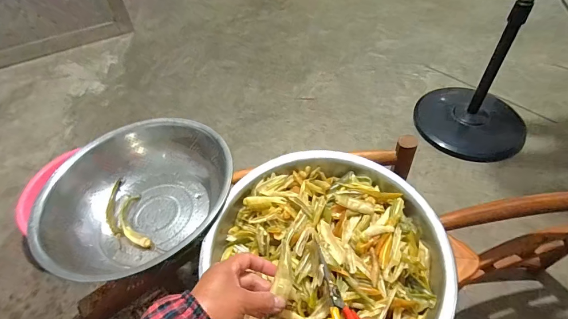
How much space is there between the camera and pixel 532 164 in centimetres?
118.4

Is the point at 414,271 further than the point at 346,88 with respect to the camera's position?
No

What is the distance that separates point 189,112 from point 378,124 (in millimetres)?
790

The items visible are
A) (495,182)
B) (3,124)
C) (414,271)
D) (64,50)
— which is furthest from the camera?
(64,50)

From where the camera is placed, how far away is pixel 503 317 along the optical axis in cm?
84.6

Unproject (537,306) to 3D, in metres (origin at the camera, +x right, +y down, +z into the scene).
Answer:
(0.644, 0.373, 0.858)

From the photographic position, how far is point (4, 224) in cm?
112.6

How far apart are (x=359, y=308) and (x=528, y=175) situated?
1.030 meters

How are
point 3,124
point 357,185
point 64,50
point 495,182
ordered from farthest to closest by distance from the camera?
point 64,50 → point 3,124 → point 495,182 → point 357,185

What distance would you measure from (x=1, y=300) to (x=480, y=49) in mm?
2102

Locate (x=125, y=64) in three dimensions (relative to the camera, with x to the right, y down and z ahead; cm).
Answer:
(-80.9, -48.3, 172.0)

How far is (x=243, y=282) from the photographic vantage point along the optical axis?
1.311ft

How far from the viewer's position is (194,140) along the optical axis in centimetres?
69.4

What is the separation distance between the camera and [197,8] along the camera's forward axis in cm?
215.4

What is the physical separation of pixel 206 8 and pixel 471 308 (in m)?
2.101

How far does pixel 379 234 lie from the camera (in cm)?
48.9

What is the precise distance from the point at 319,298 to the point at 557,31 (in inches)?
76.34

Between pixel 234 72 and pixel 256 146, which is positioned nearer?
pixel 256 146

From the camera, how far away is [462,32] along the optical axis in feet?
5.860

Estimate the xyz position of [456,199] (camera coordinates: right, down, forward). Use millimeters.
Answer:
(559, 129, 1097)

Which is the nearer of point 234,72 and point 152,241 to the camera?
point 152,241

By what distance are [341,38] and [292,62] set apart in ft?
1.124

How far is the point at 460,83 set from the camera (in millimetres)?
1466
